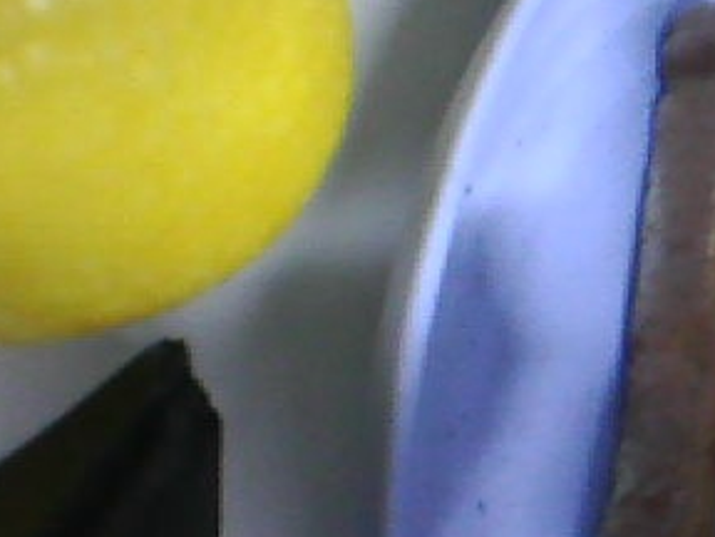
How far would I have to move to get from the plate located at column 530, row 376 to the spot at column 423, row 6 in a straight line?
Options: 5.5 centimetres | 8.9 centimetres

5.5 centimetres

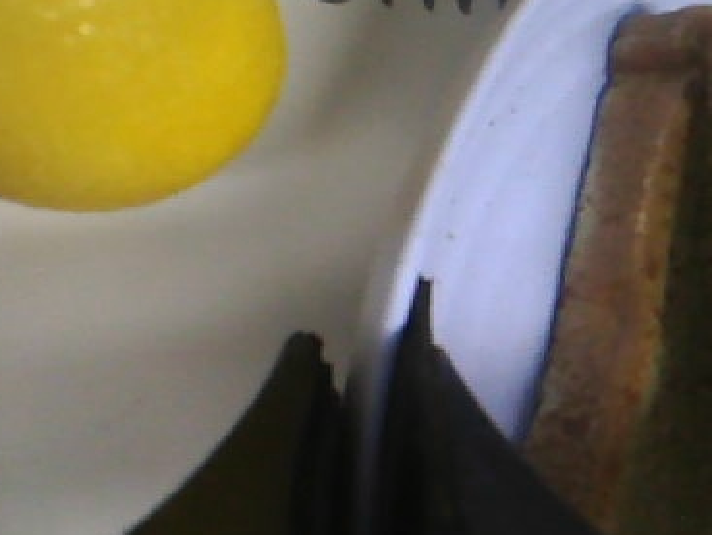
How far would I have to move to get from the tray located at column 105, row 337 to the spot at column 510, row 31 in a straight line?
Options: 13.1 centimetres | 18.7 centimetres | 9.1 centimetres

9.1 centimetres

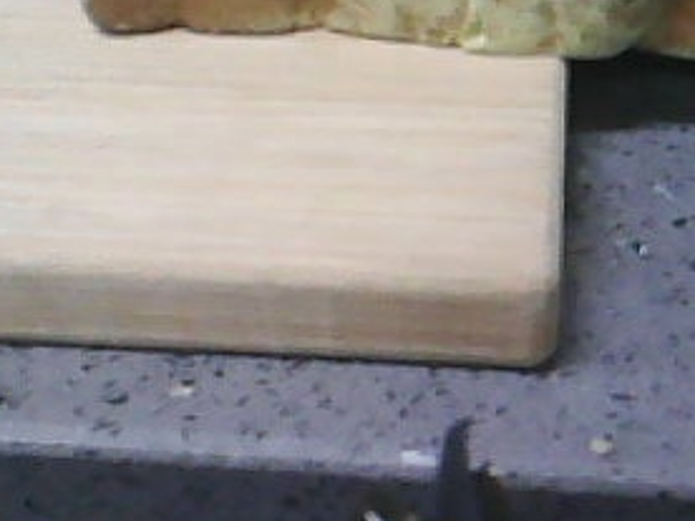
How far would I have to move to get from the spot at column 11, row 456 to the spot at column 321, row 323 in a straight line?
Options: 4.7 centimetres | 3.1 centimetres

4.7 centimetres

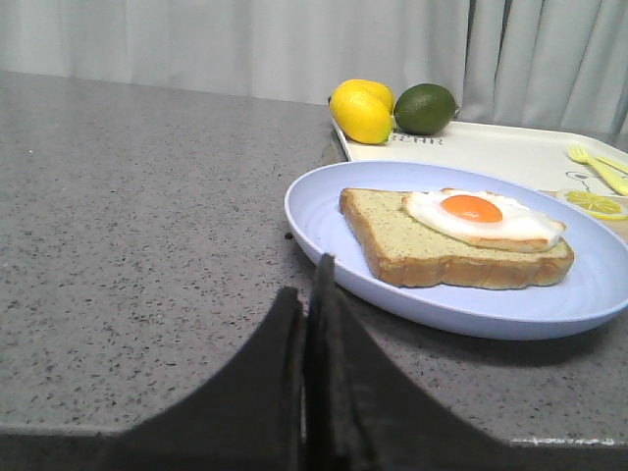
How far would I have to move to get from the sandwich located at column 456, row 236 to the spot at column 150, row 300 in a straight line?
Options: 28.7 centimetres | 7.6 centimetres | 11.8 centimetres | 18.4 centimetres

18.4 centimetres

